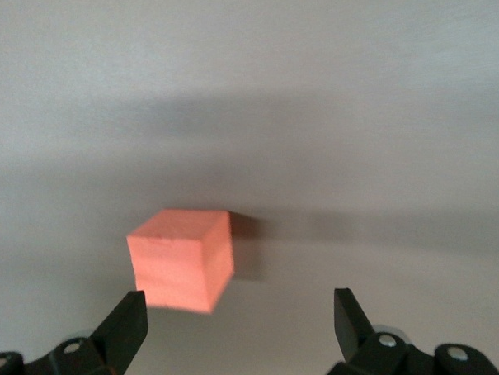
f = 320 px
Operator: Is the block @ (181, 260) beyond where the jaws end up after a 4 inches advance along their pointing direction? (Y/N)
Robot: N.
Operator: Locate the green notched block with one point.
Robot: No green notched block in view.
